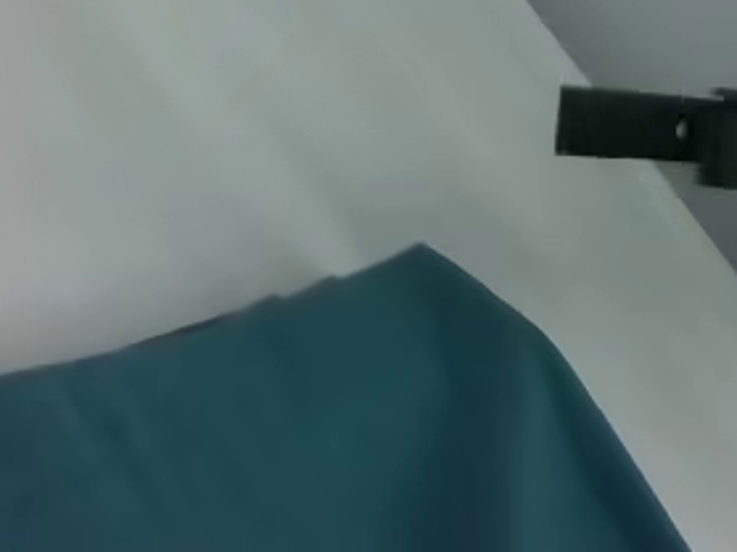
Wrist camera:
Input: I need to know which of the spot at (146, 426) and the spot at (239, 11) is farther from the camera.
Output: The spot at (239, 11)
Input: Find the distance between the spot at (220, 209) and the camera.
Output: 45.5 centimetres
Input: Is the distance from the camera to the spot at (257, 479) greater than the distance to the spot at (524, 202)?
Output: No
